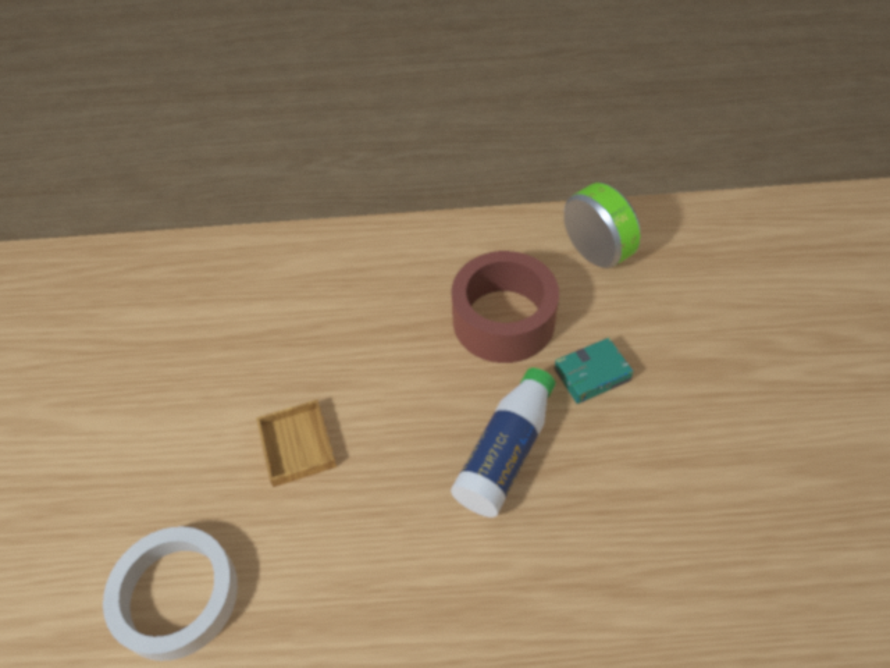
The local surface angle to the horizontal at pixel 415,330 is 0 degrees.
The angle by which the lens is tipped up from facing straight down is 35 degrees.
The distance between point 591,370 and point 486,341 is 10.3 cm.
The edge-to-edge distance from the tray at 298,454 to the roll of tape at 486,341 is 15.2 cm.
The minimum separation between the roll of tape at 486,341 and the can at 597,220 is 6.6 cm.
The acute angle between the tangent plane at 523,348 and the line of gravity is 0 degrees.
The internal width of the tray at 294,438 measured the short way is 5.4 cm.
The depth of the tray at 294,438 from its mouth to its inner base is 1.2 cm.
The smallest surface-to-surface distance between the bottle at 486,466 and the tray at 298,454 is 11.0 cm.
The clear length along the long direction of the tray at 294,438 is 6.2 cm.
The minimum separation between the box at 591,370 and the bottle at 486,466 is 1.5 cm.
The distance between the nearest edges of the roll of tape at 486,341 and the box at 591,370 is 2.4 cm.
